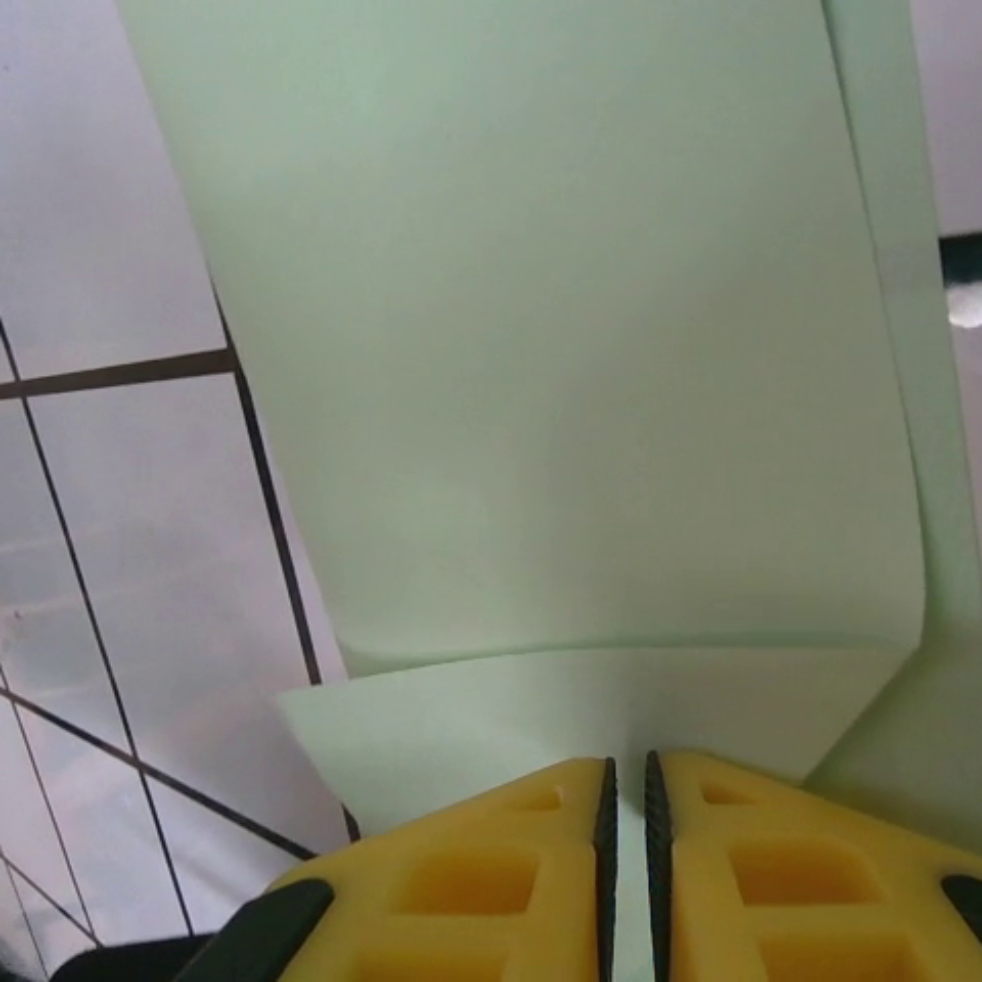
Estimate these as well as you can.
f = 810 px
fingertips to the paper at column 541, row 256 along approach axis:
21 mm.
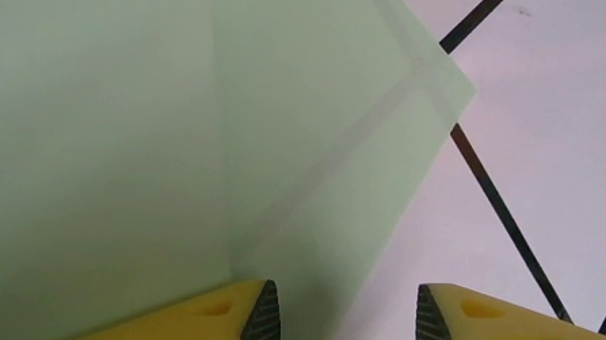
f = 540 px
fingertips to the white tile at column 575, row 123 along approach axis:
69 mm.
